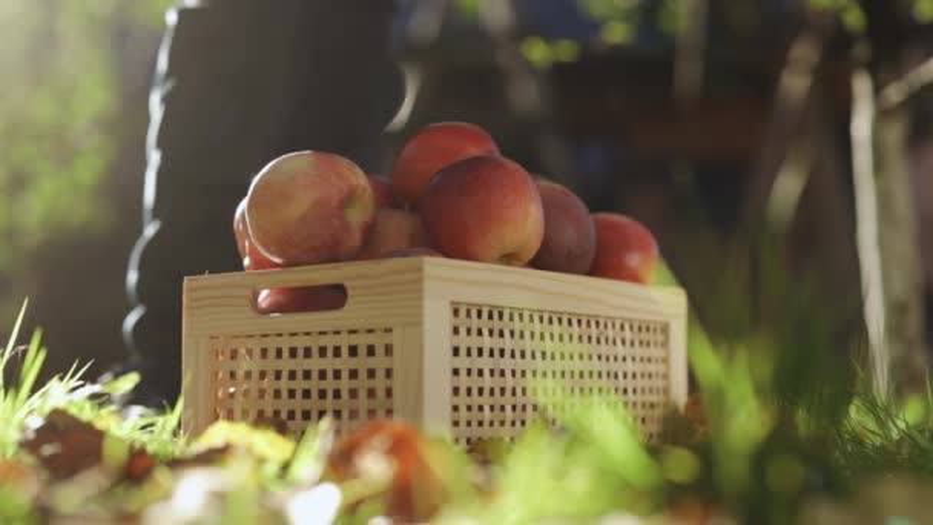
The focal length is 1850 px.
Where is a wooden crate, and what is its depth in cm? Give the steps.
Position in the image: (431, 346)
Edges: (183, 350), (685, 341)
Size in the image = √((685 - 183)² + (350 - 341)²) = 502 px
Physical size ≈ 30.7 cm
Depth = focal length · physical size / size in the image = 1850 · 30.7 / 502 = 113.1 cm
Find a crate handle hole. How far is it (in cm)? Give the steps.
Position in the image: (300, 300)
Edges: (252, 304), (346, 297)
Size in the image = √((346 - 252)² + (304 - 297)²) = 94 px
Physical size ≈ 5.9 cm
Depth = focal length · physical size / size in the image = 1850 · 5.9 / 94 = 116.1 cm
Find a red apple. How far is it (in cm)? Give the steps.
Position in the image: (309, 209)
Edges: (246, 220), (373, 198)
Size in the image = √((373 - 246)² + (220 - 198)²) = 129 px
Physical size ≈ 8.1 cm
Depth = focal length · physical size / size in the image = 1850 · 8.1 / 129 = 116.2 cm
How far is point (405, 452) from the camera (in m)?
0.86
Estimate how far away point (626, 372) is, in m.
1.25
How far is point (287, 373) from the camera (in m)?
1.13
